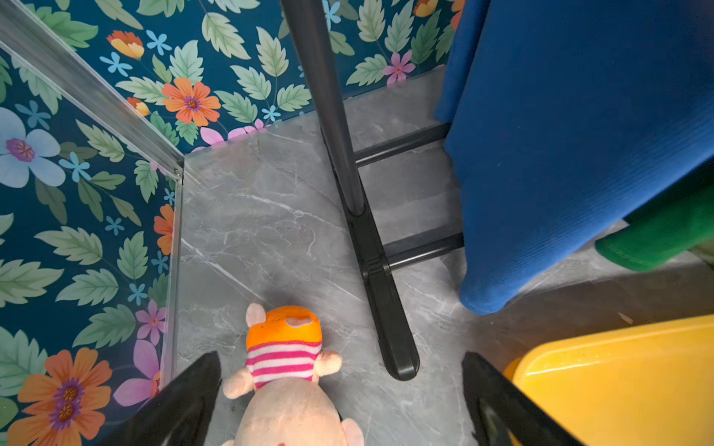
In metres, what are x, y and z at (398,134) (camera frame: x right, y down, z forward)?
(0.090, -0.143, 0.421)

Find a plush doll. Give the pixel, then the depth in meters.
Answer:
(285, 359), 0.249 meters

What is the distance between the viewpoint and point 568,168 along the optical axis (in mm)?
137

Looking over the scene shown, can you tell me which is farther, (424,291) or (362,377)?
(424,291)

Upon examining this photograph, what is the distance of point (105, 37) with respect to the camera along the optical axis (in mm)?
329

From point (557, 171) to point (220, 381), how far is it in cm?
19.1

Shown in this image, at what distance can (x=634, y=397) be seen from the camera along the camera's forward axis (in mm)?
239

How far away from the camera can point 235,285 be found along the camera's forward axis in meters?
0.36

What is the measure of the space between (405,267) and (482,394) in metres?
0.25

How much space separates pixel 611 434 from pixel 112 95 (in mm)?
726

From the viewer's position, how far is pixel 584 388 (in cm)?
24.8

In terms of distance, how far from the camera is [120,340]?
1.119 feet

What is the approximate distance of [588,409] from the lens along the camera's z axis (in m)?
0.24

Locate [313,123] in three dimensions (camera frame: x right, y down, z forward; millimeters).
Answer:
(-59, -175, 461)

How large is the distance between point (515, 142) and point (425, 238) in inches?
6.48

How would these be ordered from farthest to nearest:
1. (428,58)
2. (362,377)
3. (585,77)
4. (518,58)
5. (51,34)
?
(428,58) > (51,34) > (362,377) > (518,58) > (585,77)

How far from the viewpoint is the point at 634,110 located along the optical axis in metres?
0.10

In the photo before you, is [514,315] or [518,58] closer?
[518,58]
